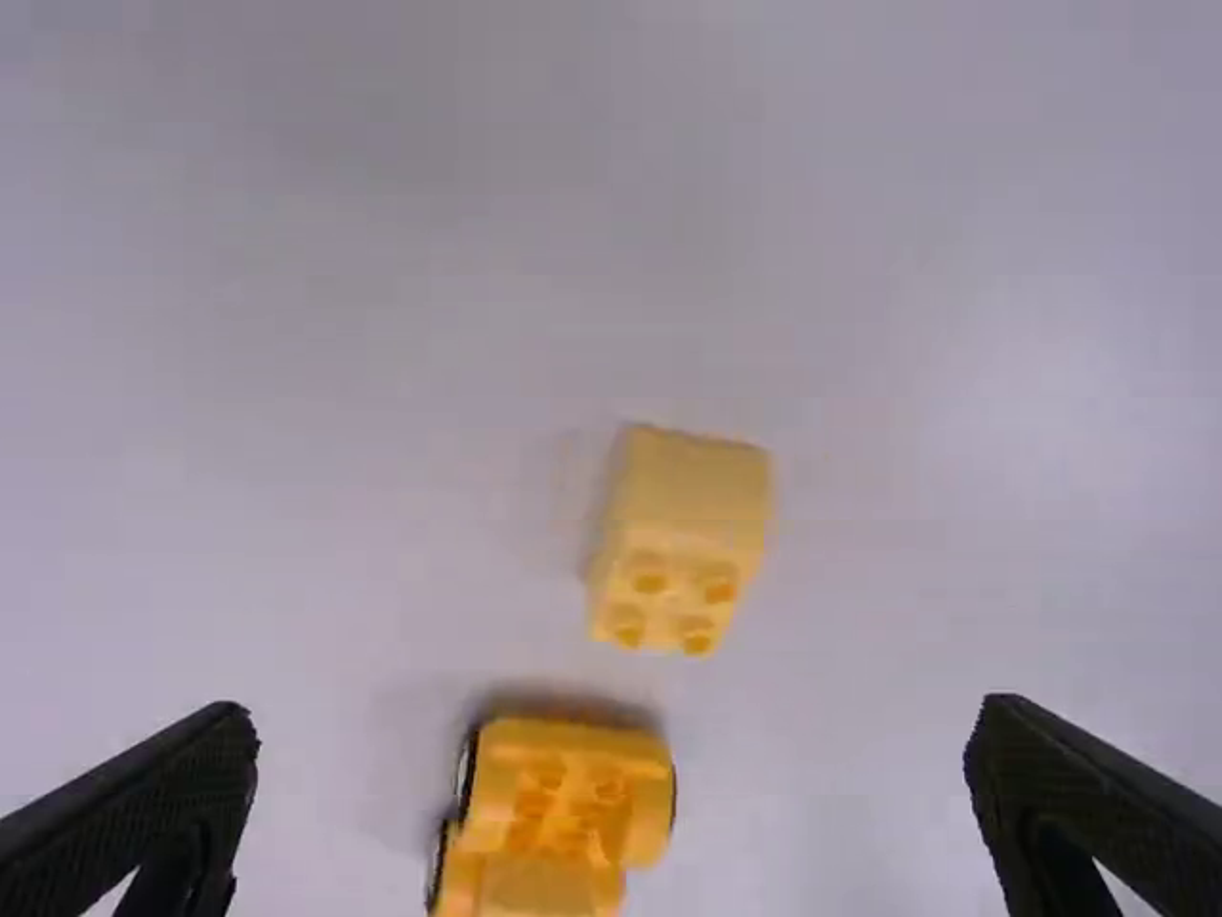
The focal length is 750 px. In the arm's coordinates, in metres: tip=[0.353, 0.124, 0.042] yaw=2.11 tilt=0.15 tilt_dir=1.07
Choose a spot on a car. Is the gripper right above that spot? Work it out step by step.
Car: pixel (564, 793)
Spot straight below the gripper: (588, 424)
Error right in the image ≈ -0.011 m
Error up in the image ≈ -0.101 m
Image right, in the arm's axes = (cos(yaw), sin(yaw)) = (cos(2.11), sin(2.11)) = (-0.513, 0.858)
Image up, in the arm's axes = (-sin(yaw), cos(yaw)) = (-0.858, -0.513)
Move = error right · image right + error up · image up = -0.011 · (-0.513, 0.858) + (-0.101) · (-0.858, -0.513) = (0.092, 0.042) m
Goal = tip + move = (0.353, 0.124) + (0.092, 0.042) = (0.445, 0.166) m
Length of the move = √(0.092² + 0.042²) = 0.101 m
Lined up (within 0.02 m)? 0.101 ≥ 0.02, so no
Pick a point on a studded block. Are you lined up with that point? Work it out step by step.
Studded block: pixel (680, 537)
Spot straight below the gripper: (588, 424)
Error right in the image ≈ 0.018 m
Error up in the image ≈ -0.017 m
Image right, in the arm's axes = (cos(yaw), sin(yaw)) = (cos(2.11), sin(2.11)) = (-0.513, 0.858)
Image up, in the arm's axes = (-sin(yaw), cos(yaw)) = (-0.858, -0.513)
Move = error right · image right + error up · image up = 0.018 · (-0.513, 0.858) + (-0.017) · (-0.858, -0.513) = (0.005, 0.024) m
Goal = tip + move = (0.353, 0.124) + (0.005, 0.024) = (0.358, 0.148) m
Length of the move = √(0.005² + 0.024²) = 0.025 m
Lined up (within 0.02 m)? 0.025 ≥ 0.02, so no
